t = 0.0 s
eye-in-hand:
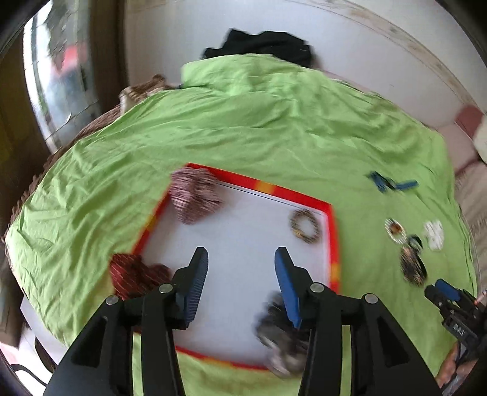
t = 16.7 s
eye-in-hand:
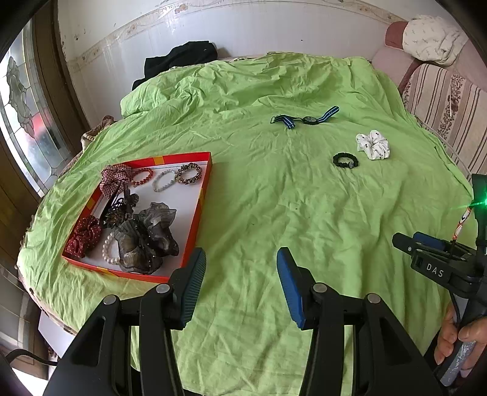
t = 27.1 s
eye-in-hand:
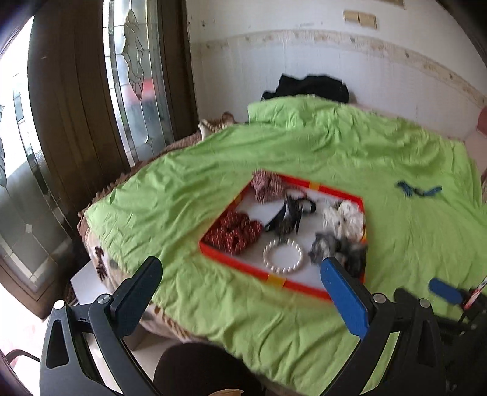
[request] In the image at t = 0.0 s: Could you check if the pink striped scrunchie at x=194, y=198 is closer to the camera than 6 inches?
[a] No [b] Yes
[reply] [a] No
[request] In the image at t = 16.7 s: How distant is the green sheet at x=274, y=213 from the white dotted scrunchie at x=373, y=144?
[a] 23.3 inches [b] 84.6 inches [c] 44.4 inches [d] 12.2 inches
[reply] [d] 12.2 inches
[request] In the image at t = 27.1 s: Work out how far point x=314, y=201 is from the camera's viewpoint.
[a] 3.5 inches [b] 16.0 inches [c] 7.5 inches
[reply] [b] 16.0 inches
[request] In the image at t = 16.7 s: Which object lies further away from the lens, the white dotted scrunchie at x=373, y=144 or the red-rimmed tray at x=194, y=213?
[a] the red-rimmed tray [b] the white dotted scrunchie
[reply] [b] the white dotted scrunchie
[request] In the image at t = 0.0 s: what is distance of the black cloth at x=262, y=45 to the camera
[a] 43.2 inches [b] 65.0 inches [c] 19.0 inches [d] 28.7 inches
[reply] [c] 19.0 inches
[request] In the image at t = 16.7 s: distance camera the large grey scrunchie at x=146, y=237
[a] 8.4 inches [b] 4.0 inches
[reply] [a] 8.4 inches
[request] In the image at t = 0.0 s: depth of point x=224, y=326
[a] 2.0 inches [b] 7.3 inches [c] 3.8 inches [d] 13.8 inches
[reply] [b] 7.3 inches
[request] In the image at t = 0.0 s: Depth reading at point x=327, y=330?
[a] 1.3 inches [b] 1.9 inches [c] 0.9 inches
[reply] [b] 1.9 inches
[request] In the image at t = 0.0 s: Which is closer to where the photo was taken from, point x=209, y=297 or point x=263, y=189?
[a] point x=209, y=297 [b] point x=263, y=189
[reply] [a] point x=209, y=297
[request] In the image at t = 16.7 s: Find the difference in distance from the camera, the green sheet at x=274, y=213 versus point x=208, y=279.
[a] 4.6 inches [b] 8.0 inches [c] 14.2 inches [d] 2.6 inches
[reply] [d] 2.6 inches
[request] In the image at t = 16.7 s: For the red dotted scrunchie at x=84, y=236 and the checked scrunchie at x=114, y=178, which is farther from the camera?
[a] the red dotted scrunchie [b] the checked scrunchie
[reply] [b] the checked scrunchie
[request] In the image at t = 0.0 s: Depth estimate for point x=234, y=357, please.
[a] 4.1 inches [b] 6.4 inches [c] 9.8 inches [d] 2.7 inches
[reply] [b] 6.4 inches
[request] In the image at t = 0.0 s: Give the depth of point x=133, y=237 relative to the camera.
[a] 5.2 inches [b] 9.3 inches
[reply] [b] 9.3 inches
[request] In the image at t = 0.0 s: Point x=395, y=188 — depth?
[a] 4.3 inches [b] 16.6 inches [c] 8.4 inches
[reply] [b] 16.6 inches
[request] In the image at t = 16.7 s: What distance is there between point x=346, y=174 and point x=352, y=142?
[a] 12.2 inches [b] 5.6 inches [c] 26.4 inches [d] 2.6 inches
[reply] [b] 5.6 inches
